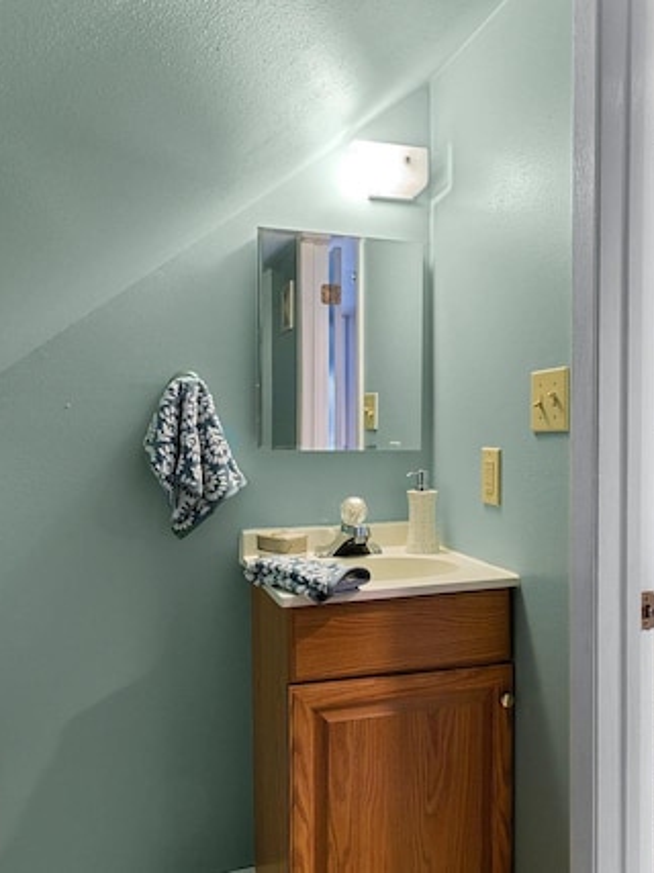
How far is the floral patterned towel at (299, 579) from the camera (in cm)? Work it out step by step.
Edge pixels: (243, 566), (369, 581)
Actual size ~ 26.6 cm
Size in the image = sqrt((369 - 243)**2 + (581 - 566)**2) = 127 px
Focal length ~ 720 px
Depth = focal length * actual size / size in the image = 720 * 26.6 / 127 = 150.8 cm
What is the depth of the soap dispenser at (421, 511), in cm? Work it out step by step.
Edge pixels: (422, 468), (423, 553)
Actual size ~ 23.1 cm
Size in the image = sqrt((423 - 422)**2 + (553 - 468)**2) = 85 px
Depth = focal length * actual size / size in the image = 720 * 23.1 / 85 = 195.7 cm
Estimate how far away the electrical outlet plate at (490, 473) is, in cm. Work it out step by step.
Edge pixels: (490, 446), (490, 507)
Actual size ~ 14.5 cm
Size in the image = 507 - 446 = 61 px
Depth = focal length * actual size / size in the image = 720 * 14.5 / 61 = 171.1 cm
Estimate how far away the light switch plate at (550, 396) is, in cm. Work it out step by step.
Edge pixels: (550, 367), (550, 433)
Actual size ~ 13.7 cm
Size in the image = 433 - 367 = 66 px
Depth = focal length * actual size / size in the image = 720 * 13.7 / 66 = 149.5 cm
